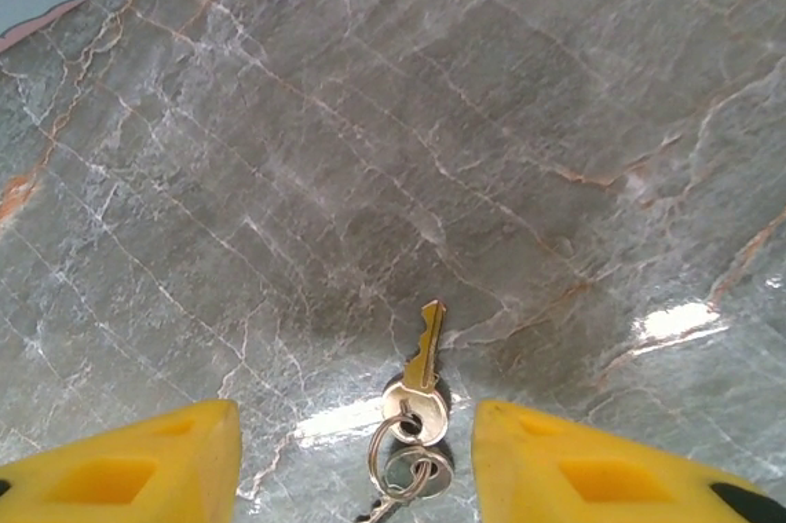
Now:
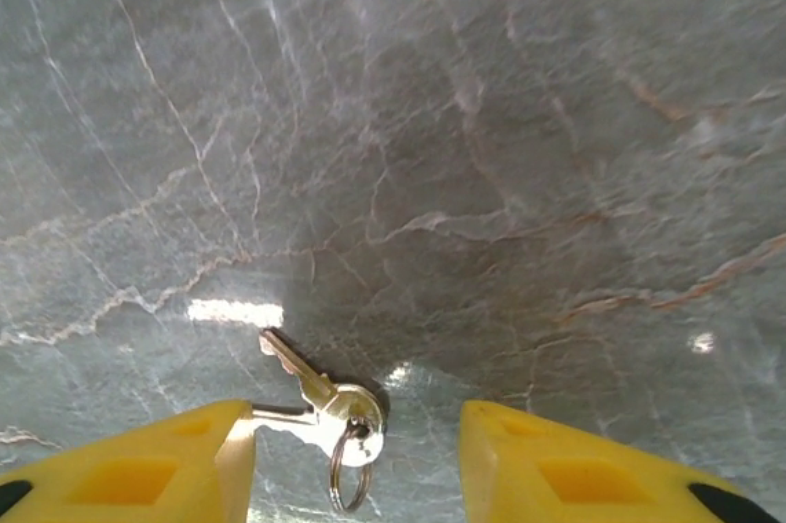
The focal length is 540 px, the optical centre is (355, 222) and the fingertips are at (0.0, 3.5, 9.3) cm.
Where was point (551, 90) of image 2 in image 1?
[495, 201]
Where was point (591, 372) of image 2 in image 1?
[647, 419]
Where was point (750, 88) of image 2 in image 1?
[655, 139]
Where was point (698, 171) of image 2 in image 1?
[648, 218]
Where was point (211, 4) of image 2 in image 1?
[204, 237]
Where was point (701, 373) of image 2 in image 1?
[746, 385]
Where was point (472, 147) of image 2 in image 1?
[454, 269]
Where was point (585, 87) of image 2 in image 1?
[522, 188]
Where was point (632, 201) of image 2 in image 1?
[607, 262]
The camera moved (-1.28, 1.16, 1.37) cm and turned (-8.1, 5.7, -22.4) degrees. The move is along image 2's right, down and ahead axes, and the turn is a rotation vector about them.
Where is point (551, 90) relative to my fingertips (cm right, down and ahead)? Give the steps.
Same point in image 1: (495, 201)
Lens distortion: small
Corrected for the turn = (495, 201) rotated by (8.1, -5.7, 22.4) degrees = (453, 171)
Parallax in x = 453 - 551 = -98 px
Pixels from centre = 453 - 355 = 98 px
Depth = (focal length * move right - pixels from centre * move ahead) / parallax = (540 * (-1.28) - 98 * 1.37) / (-98) = (-691.2 - 134.26) / (-98) = -825.46 / (-98) = 8.4 cm
Right of the camera = (x - centre x) * depth / focal length = (551 - 355) * 8.4 / 540 = 3.0 cm
Down from the camera = (y - centre y) * depth / focal length = (90 - 222) * 8.4 / 540 = -2.1 cm
Offset = (right, down, depth) - fingertips = (3.0, -2.1, 8.4) - (0.0, 3.5, 9.3) = (3.0, -5.6, -0.9) cm
Between the fingers? no
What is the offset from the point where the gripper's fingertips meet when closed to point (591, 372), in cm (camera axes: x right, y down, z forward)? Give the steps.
Same point in image 1: (647, 419)
Lens distortion: small
Corrected for the turn = (647, 419) rotated by (8.1, -5.7, 22.4) degrees = (497, 409)
Parallax in x = 497 - 591 = -94 px
Pixels from centre = 497 - 355 = 142 px
Depth = (focal length * move right - pixels from centre * move ahead) / parallax = (540 * (-1.28) - 142 * 1.37) / (-94) = (-691.2 - 194.54) / (-94) = -885.74 / (-94) = 9.4 cm
Right of the camera = (x - centre x) * depth / focal length = (591 - 355) * 9.4 / 540 = 4.1 cm
Down from the camera = (y - centre y) * depth / focal length = (372 - 222) * 9.4 / 540 = 2.6 cm
Offset = (right, down, depth) - fingertips = (4.1, 2.6, 9.4) - (0.0, 3.5, 9.3) = (4.1, -0.9, 0.1) cm
Between the fingers? maybe
